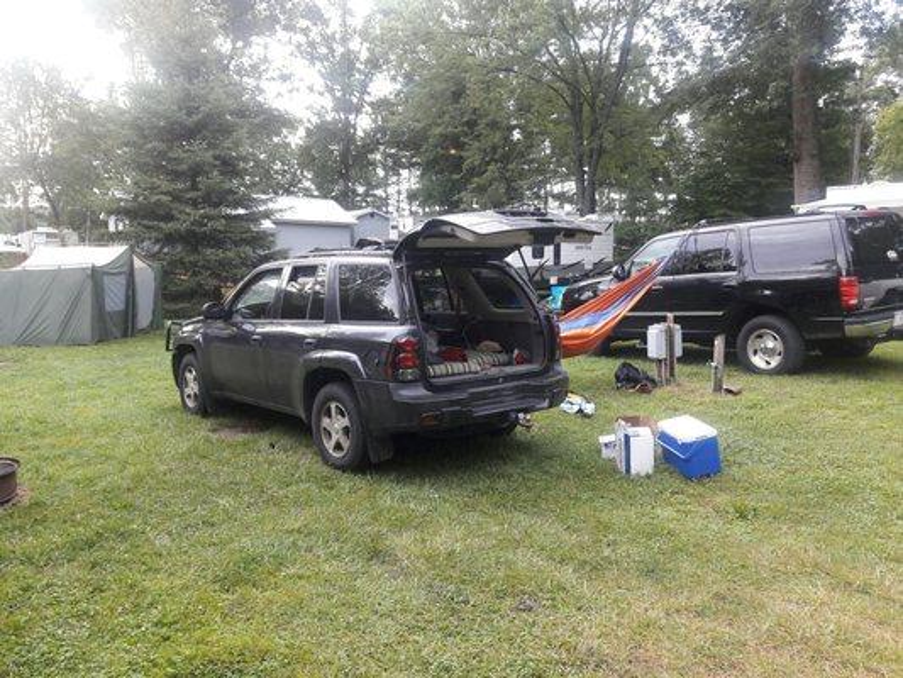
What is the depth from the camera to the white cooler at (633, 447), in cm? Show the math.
Opposite edges: (634, 417), (636, 477)
Real size parallel to the image plane ≈ 41.8 cm
Size in the image = √((636 − 634)² + (477 − 417)²) = 60 px
Focal length ≈ 690 px
Distance from the camera = focal length × real size / size in the image = 690 × 41.8 / 60 = 480.7 cm
